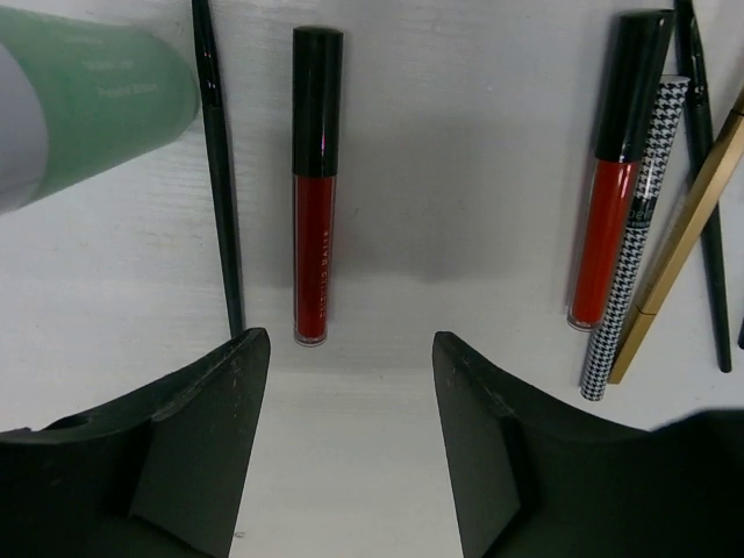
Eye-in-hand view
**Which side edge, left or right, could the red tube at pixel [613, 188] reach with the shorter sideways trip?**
right

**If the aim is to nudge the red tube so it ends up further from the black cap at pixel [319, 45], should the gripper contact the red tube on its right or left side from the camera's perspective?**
left

